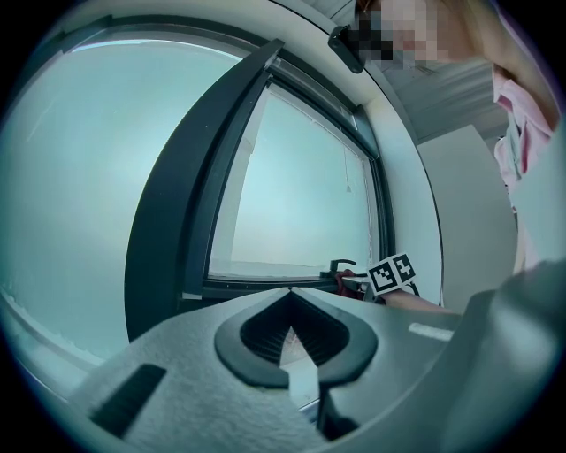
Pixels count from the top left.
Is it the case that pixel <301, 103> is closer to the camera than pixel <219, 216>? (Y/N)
N

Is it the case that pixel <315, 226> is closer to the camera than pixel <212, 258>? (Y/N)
N

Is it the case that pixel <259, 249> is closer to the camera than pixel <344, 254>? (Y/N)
Y

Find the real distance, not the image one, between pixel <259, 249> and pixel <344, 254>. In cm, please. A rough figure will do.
37

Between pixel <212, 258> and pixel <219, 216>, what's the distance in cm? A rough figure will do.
10

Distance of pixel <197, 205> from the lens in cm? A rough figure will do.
20

